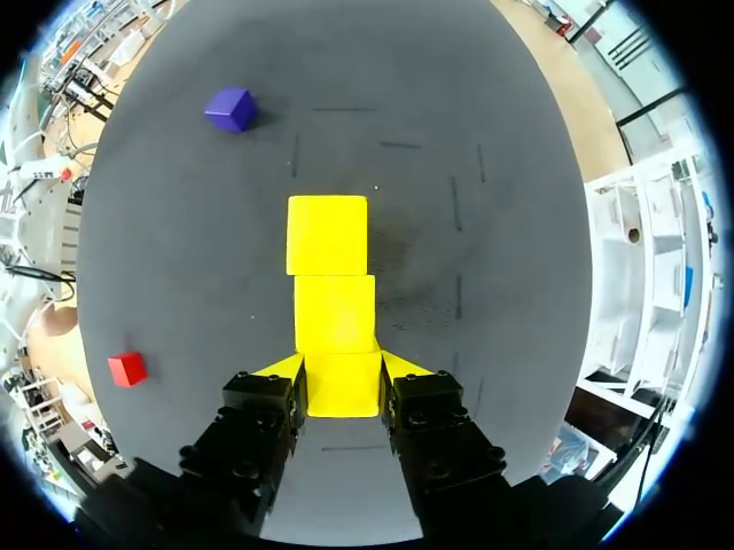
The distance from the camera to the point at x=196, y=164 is 17 cm.
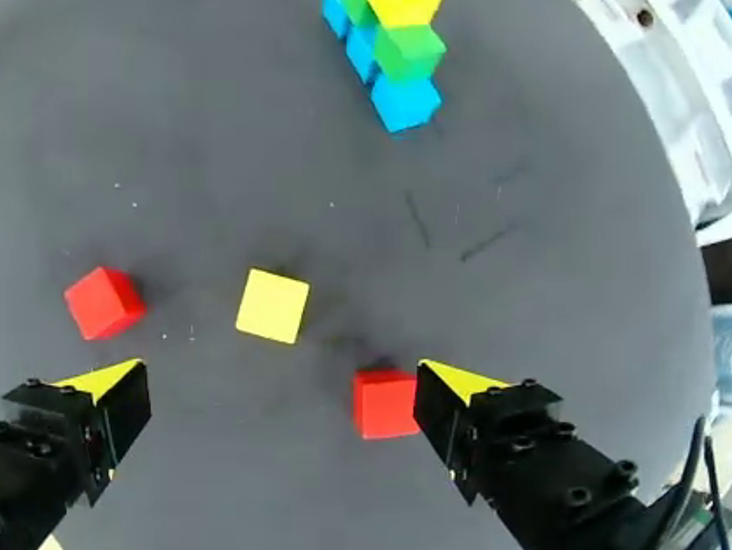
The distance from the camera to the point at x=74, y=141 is 18 cm.
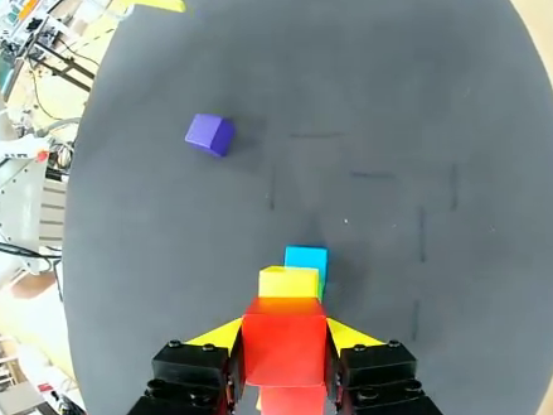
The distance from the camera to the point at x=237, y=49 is 27 cm.
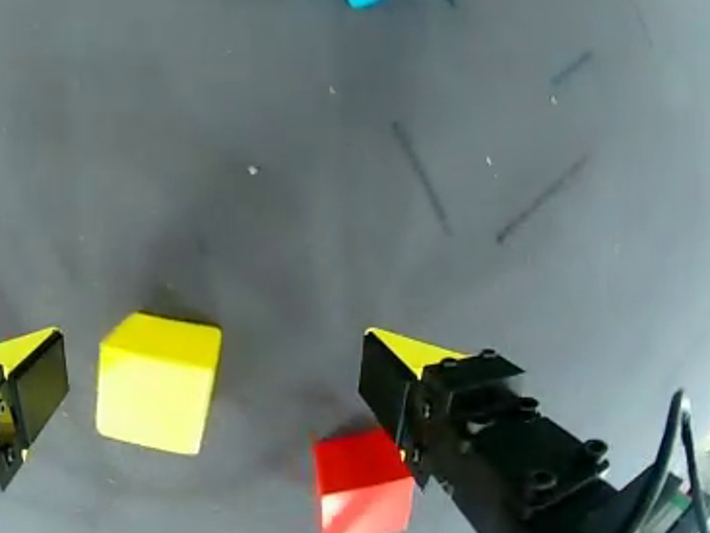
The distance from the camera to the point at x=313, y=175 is 12 cm.
